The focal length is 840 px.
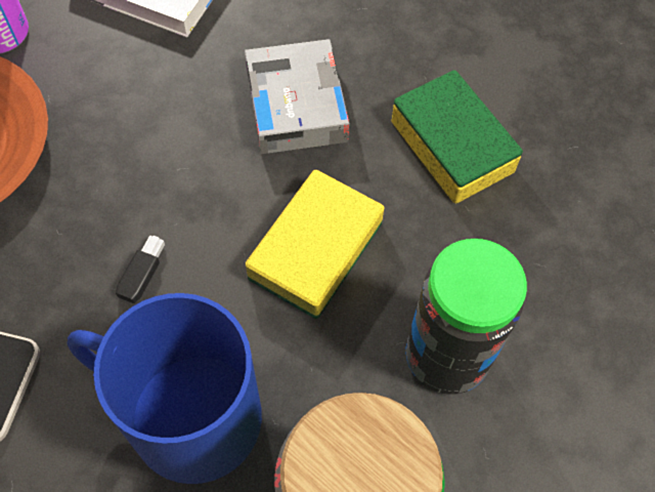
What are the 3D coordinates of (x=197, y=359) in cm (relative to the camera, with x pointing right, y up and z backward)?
(-9.4, -8.1, -60.3)

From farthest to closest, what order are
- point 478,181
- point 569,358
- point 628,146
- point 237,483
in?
1. point 628,146
2. point 478,181
3. point 569,358
4. point 237,483

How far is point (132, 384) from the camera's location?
0.566 metres

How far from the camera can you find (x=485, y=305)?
48.7cm

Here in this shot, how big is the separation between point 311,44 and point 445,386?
0.311 metres

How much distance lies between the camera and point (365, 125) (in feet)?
2.307

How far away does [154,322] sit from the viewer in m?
0.531

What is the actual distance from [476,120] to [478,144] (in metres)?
0.023

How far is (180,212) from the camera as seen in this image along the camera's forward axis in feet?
2.173

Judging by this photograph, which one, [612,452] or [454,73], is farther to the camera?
[454,73]

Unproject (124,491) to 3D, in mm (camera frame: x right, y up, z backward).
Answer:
(-137, -165, -564)

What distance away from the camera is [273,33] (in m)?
0.747

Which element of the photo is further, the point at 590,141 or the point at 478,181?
the point at 590,141

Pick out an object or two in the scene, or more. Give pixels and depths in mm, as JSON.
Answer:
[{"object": "plug", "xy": [140, 271], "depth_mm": 626}, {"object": "jar", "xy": [465, 315], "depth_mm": 485}, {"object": "sponge", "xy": [455, 135], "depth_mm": 663}, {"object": "mug", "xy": [177, 384], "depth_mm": 594}]

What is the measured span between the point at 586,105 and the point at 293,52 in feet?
0.835

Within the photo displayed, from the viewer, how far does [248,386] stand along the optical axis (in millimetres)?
487

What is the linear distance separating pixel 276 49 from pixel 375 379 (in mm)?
290

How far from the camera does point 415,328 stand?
0.553 metres
